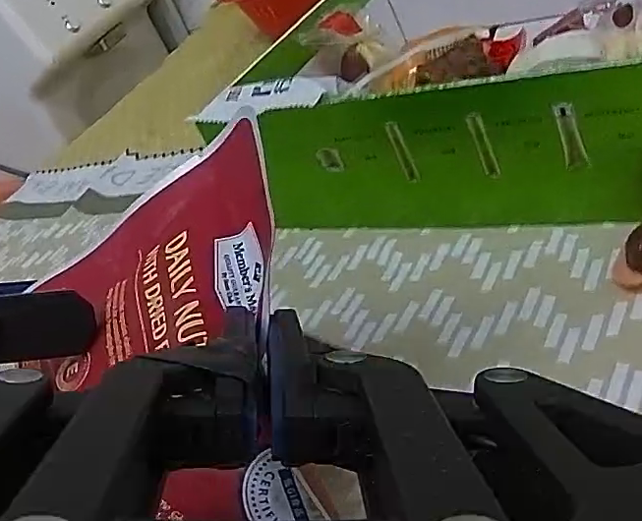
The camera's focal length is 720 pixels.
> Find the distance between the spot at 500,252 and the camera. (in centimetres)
29 centimetres
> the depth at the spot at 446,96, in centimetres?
27 centimetres
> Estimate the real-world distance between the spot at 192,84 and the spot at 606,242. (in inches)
19 inches
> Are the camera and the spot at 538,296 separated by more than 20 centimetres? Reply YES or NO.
YES
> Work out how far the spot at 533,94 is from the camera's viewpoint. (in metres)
0.25 metres
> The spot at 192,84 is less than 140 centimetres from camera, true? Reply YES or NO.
YES
